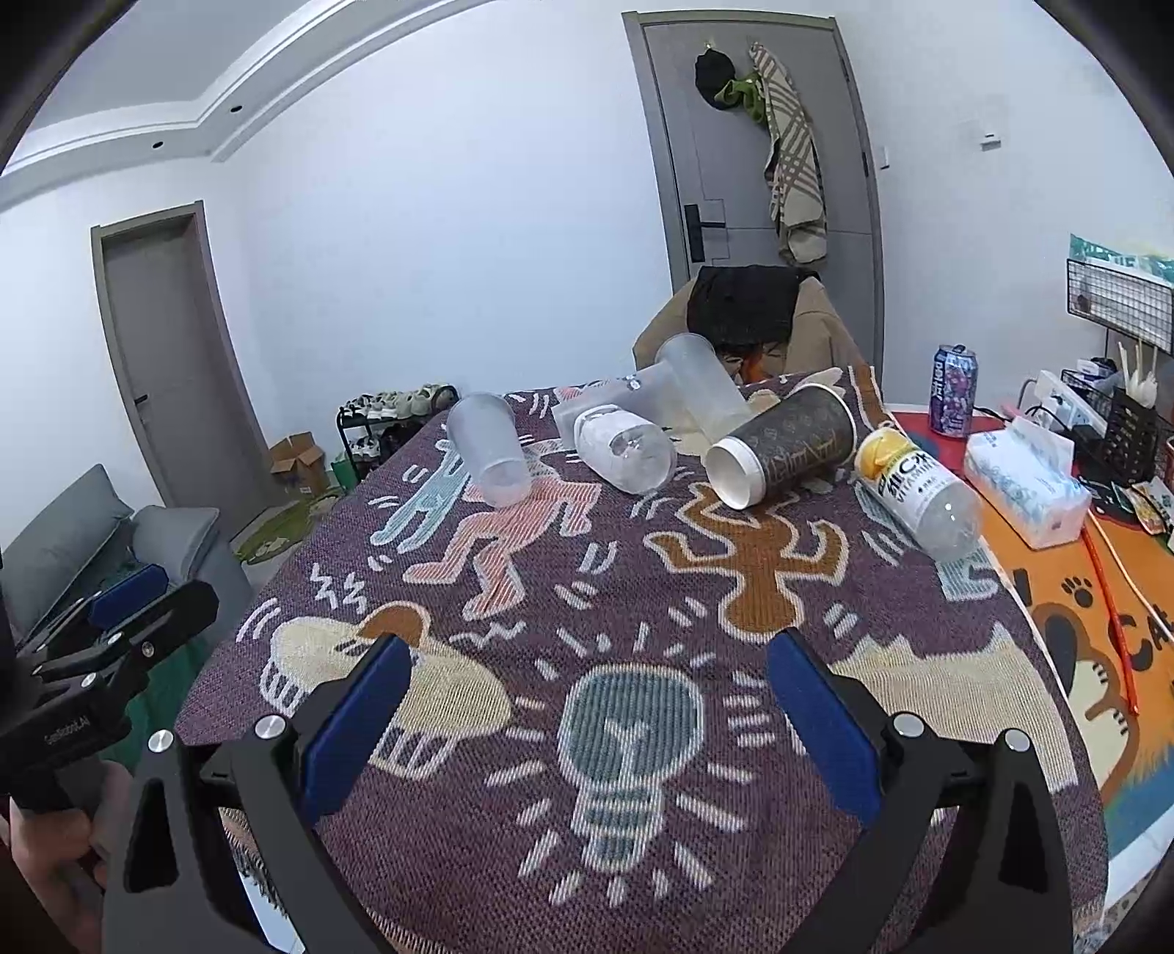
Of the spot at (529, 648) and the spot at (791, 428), the spot at (529, 648) is lower.
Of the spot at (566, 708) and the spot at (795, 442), the spot at (795, 442) is higher.
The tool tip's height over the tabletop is 126 millimetres.
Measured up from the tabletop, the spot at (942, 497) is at 55 millimetres.
